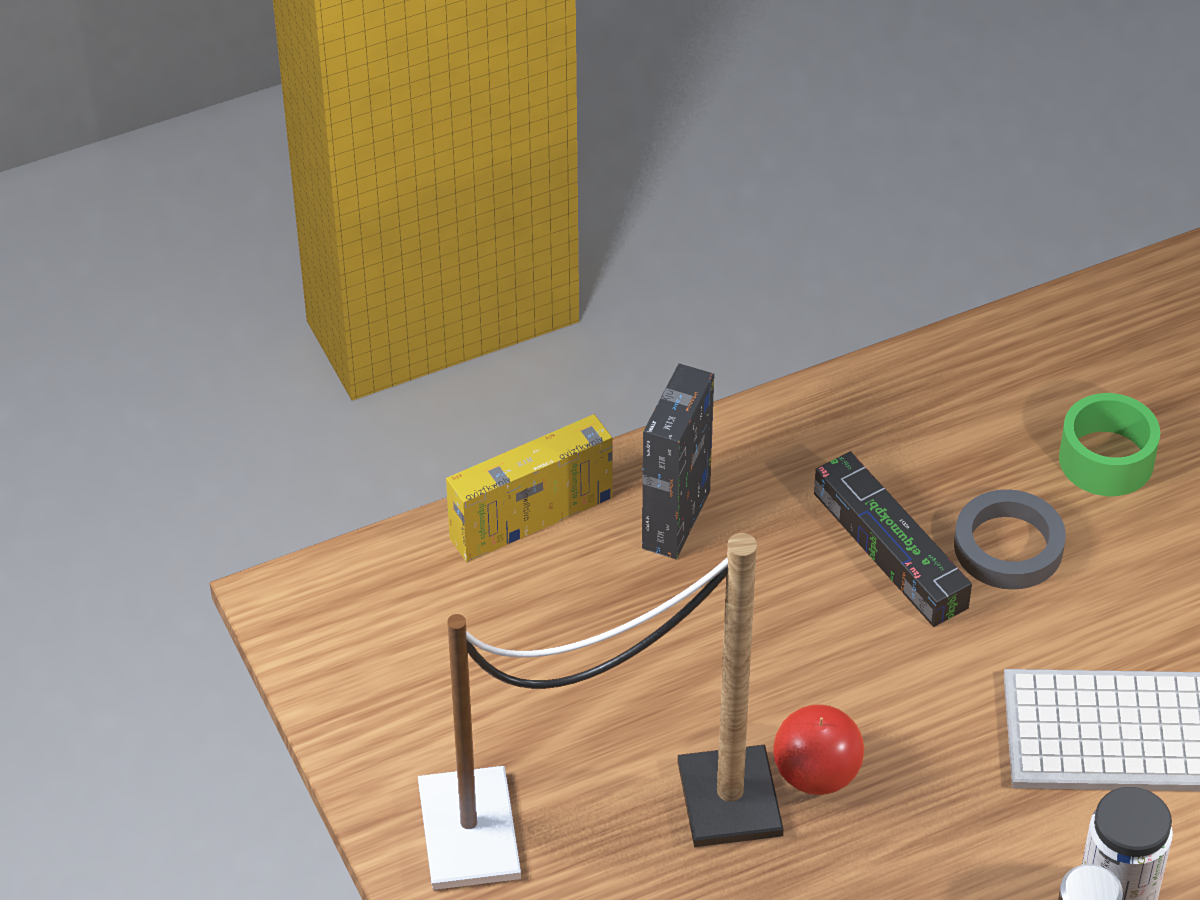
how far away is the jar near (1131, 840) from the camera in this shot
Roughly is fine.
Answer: 2.8m
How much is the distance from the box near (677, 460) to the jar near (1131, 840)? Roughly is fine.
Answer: 0.6m
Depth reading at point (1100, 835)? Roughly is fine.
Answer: 2.8m
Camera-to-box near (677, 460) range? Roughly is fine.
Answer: 3.0m
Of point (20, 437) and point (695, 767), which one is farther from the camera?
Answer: point (20, 437)
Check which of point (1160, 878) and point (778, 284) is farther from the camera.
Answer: point (778, 284)
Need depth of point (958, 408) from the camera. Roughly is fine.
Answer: 3.3m
